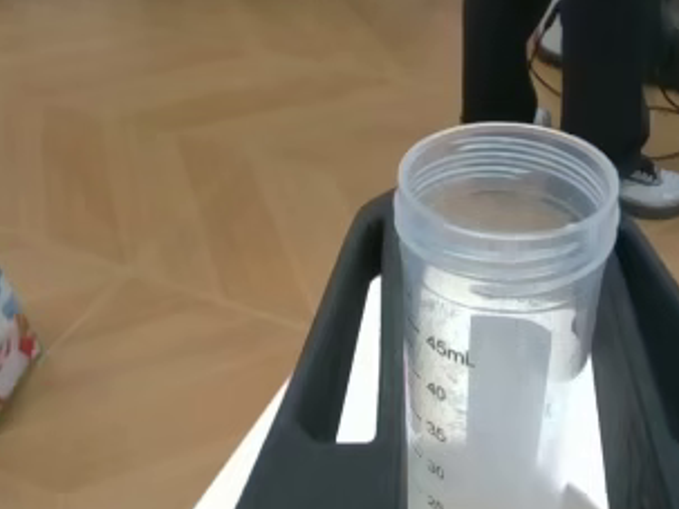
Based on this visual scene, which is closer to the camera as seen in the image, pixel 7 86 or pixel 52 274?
pixel 52 274

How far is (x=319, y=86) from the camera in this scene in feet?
5.882

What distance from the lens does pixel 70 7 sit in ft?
7.311

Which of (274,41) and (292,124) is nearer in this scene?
(292,124)

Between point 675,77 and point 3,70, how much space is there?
1.691 metres

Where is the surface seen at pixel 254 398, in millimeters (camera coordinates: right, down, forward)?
(-126, 219, 1136)

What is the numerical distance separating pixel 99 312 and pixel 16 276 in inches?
7.90

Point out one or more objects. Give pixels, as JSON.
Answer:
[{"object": "clear graduated tube", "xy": [498, 332]}]

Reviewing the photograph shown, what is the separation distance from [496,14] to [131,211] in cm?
80.9

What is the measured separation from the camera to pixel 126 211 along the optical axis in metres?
1.510

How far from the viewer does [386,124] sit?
5.426 ft

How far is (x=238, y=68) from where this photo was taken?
1.888 meters

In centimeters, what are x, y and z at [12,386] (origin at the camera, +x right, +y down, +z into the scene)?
(-49.4, 20.2, 117.5)

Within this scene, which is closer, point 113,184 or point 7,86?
point 113,184

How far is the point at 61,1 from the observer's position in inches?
88.93

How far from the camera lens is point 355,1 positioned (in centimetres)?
212.8

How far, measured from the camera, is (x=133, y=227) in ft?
4.830

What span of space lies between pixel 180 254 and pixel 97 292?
157mm
